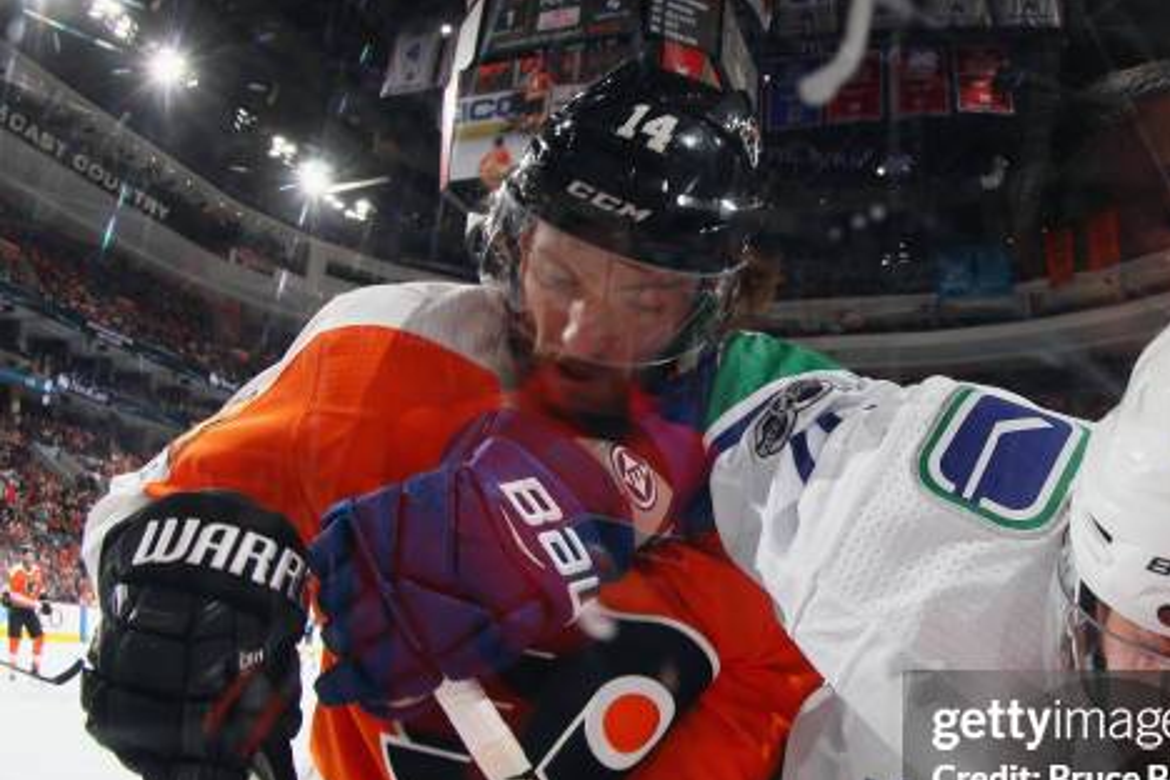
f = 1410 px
From the orange jersey at x=416, y=771 to the black hockey helmet at x=641, y=193 it is 0.576 m.
From the point at x=73, y=386 to the black hockey glove at x=201, y=656 it is 0.265 m.
From the point at x=233, y=523 to the point at x=101, y=596 it is 0.129 m.
The range from the camera to the orange jersey at x=416, y=771 is 1.309 m.
From the look of it, the point at x=233, y=523 is 1.139 m from the camera.
The range from the camera to the black hockey glove is 1.155 m.
The distance between the lens and the black hockey helmet at x=641, y=193 is 1.097 m.
